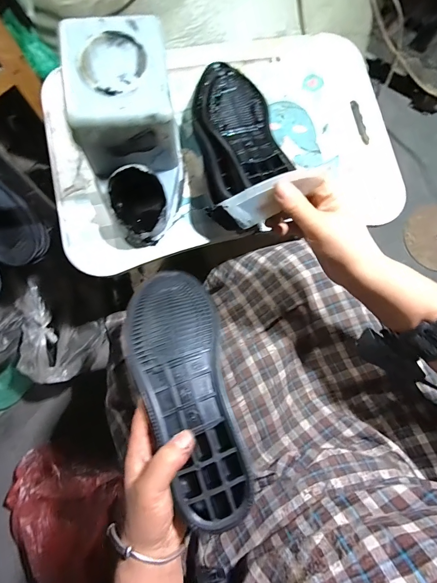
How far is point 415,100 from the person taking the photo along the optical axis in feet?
3.220

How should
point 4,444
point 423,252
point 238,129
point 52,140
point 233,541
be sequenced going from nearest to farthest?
point 233,541 → point 238,129 → point 52,140 → point 4,444 → point 423,252

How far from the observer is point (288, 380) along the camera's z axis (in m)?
0.407

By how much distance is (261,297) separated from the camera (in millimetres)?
450

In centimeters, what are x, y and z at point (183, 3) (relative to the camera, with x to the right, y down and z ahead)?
(-7.4, -59.9, 67.1)

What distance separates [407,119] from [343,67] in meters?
0.543

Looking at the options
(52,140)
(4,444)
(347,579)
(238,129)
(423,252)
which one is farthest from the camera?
(423,252)

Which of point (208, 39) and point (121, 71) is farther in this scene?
point (208, 39)

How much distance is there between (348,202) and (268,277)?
0.228 metres

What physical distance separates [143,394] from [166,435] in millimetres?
43

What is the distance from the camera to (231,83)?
0.521 m

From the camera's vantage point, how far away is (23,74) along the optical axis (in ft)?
2.164

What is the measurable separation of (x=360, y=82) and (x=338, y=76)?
0.140 ft

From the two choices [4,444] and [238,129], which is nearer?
[238,129]

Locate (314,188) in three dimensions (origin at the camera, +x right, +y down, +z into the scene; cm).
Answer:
(9.3, -10.0, 31.4)

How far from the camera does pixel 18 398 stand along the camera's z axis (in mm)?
826

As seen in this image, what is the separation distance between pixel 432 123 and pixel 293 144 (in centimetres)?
72.5

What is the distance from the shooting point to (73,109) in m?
0.380

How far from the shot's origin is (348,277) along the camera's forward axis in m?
0.314

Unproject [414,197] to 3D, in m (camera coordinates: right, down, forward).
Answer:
(0.588, -0.282, 0.965)

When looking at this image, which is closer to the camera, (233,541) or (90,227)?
(233,541)

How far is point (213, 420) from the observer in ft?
0.988

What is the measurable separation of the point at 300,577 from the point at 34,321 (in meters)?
0.648
